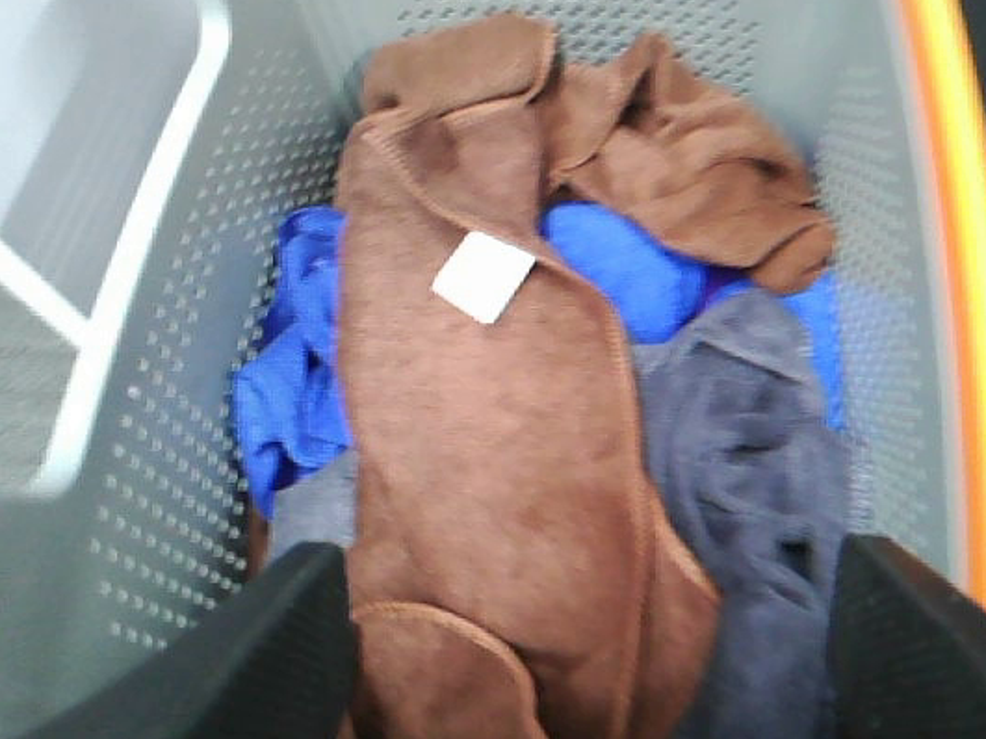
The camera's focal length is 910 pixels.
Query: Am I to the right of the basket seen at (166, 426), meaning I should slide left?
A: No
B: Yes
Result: B: Yes
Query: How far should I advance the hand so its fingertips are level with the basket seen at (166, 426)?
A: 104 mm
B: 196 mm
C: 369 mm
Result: B: 196 mm
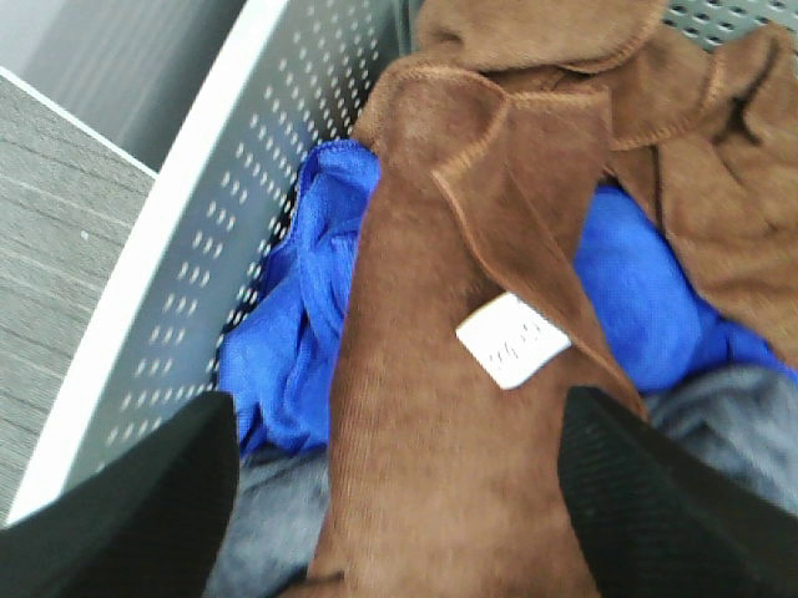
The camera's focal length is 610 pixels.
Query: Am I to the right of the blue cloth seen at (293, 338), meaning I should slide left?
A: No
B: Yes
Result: B: Yes
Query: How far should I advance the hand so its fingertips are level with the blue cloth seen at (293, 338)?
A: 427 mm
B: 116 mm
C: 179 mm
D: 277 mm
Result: B: 116 mm
